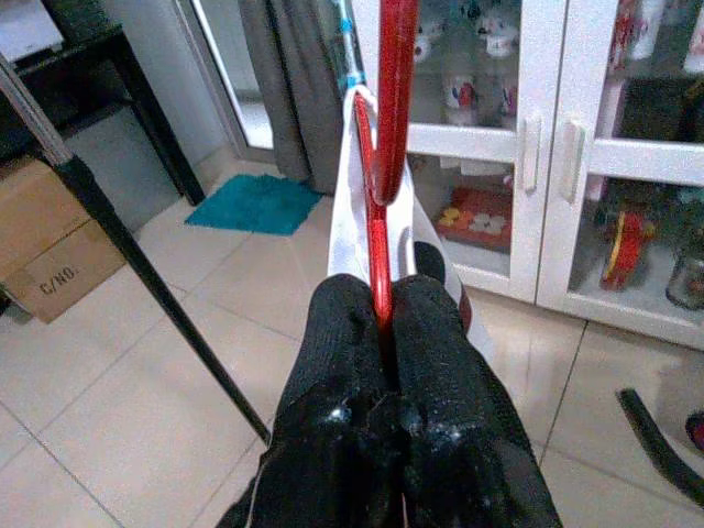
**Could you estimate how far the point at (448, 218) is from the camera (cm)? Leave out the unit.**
110.7

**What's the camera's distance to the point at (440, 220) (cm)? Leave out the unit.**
110.4

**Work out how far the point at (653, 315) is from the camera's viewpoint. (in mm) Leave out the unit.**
827

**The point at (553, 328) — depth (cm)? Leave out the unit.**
95.9

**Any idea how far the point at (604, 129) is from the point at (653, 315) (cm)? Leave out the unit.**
38.6

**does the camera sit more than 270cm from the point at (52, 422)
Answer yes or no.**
No.

